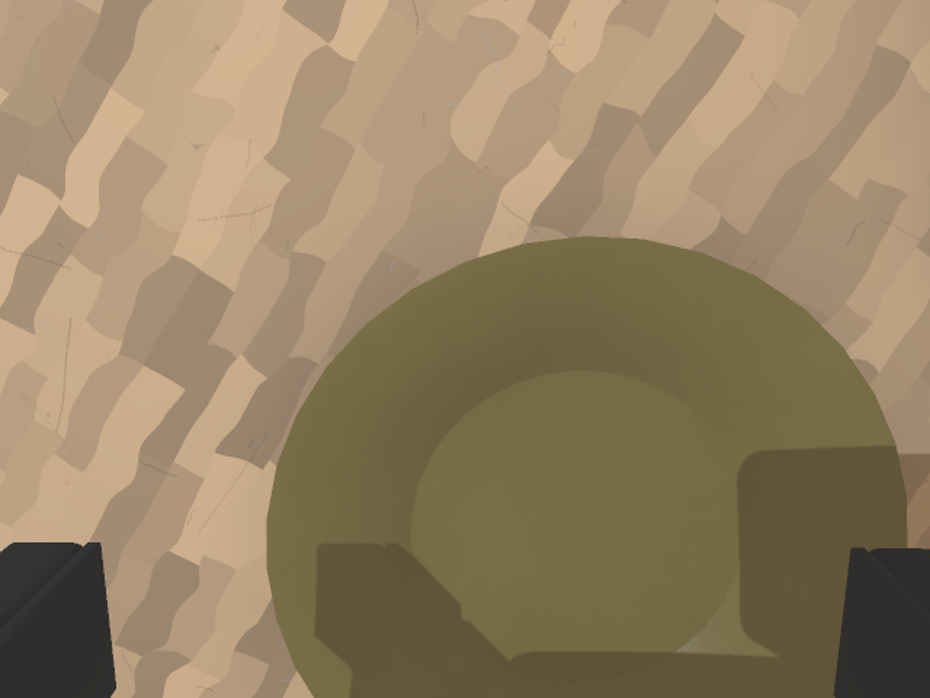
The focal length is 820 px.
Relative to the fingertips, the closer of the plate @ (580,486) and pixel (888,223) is the plate.
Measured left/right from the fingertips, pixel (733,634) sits 6.5 cm right.
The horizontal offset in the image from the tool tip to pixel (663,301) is 4.2 cm right.
